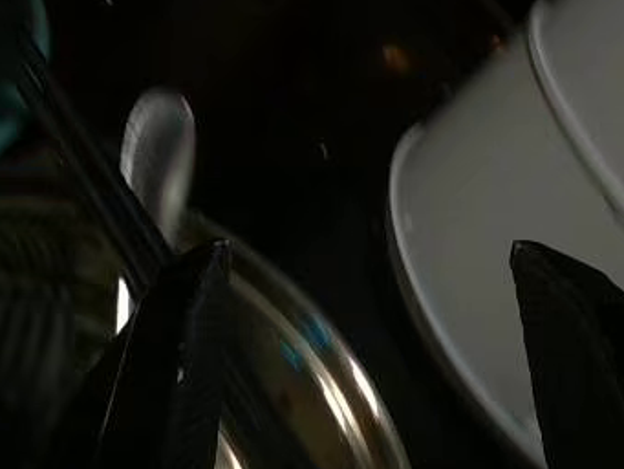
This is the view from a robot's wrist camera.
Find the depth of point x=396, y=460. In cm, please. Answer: Approx. 22.0 centimetres
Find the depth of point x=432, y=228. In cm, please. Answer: Approx. 32.0 centimetres
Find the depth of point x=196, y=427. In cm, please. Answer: Approx. 8.2 centimetres
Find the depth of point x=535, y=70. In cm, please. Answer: Approx. 29.8 centimetres
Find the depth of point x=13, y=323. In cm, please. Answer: Approx. 17.9 centimetres
